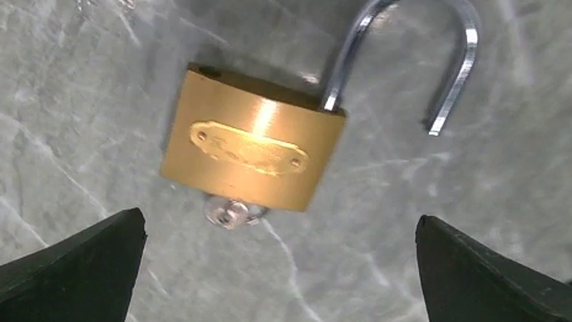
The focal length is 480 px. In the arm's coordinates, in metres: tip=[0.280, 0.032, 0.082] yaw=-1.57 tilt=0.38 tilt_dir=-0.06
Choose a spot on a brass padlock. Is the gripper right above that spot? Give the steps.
Brass padlock: at (253, 141)
Spot straight below the gripper: (282, 148)
Offset right in the image ≈ -0.011 m
Offset up in the image ≈ 0.004 m
Image right, in the arm's axes = (cos(yaw), sin(yaw)) = (cos(-1.57), sin(-1.57)) = (0.001, -1.000)
Image up, in the arm's axes = (-sin(yaw), cos(yaw)) = (1.000, 0.001)
Move = offset right × image right + offset up × image up = -0.011 × (0.001, -1.000) + 0.004 × (1.000, 0.001) = (0.004, 0.011) m
Target = tip + move = (0.280, 0.032) + (0.004, 0.011) = (0.284, 0.043) m
Distance to move = √(0.004² + 0.011²) = 0.012 m
Lined up (within 0.02 m)? 0.012 < 0.02, so yes
